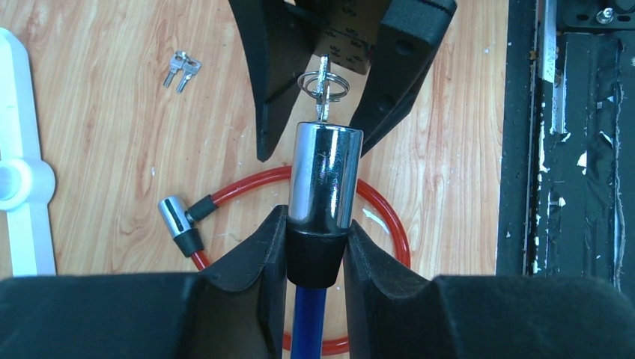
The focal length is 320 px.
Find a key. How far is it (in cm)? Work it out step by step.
Location: (179, 57)
Edges: (163, 85), (183, 51)
Apparent span = √((183 - 163)² + (85 - 51)²) = 39 px
Physical span ≈ 4.3 cm
Distance = focal length · physical span / apparent span = 320 · 4.3 / 39 = 35.3 cm
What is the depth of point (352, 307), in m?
0.106
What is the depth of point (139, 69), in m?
0.367
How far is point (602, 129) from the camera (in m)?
0.293
